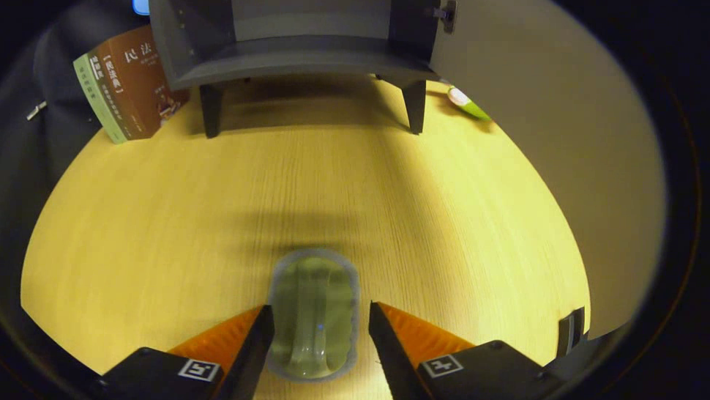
Locate the wooden table and estimate the distance from the camera (centimetres). Answer "None" if you can't see it. Answer: (154, 228), 21.0 cm
Give the pixel coordinates of the grey cabinet. Answer "None" if you can't see it. Answer: (300, 45)
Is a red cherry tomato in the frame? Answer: No
Report the depth value at the point at (513, 180). Answer: I'd estimate 31.9 cm.
